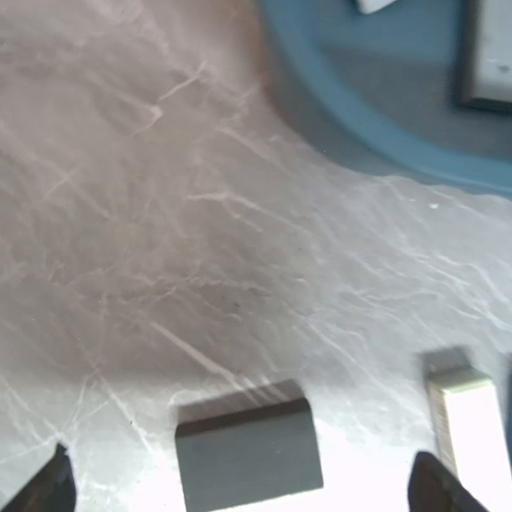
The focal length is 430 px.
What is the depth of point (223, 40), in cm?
14.7
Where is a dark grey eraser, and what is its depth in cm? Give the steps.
Pixel: (247, 455)
Edge pixels: (179, 471), (316, 442)
Apparent size = √((316 − 179)² + (471 − 442)²) = 140 px
Physical size ≈ 4.5 cm
Depth = focal length × physical size / apparent size = 430 × 4.5 / 140 = 13.8 cm
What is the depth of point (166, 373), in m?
0.144
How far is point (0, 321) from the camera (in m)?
0.141
